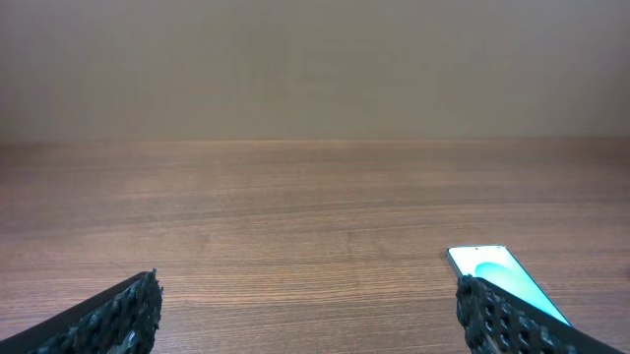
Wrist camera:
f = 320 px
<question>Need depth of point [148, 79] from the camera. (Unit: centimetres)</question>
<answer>55.7 centimetres</answer>
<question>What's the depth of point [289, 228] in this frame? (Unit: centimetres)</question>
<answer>39.3 centimetres</answer>
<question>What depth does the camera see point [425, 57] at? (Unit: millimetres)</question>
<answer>573 millimetres</answer>
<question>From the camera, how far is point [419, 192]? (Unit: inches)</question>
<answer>18.6 inches</answer>
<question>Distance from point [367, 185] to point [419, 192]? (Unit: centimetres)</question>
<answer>7.7 centimetres</answer>
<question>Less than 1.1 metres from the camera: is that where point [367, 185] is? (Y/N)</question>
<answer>Y</answer>
